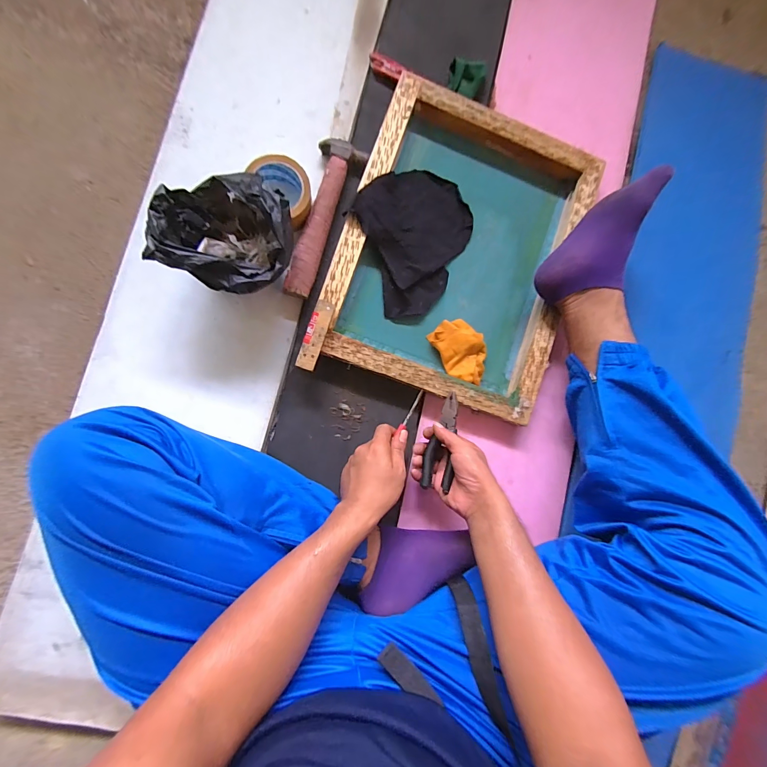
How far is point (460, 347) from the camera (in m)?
0.57
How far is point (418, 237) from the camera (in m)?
0.56
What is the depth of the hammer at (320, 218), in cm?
56.6
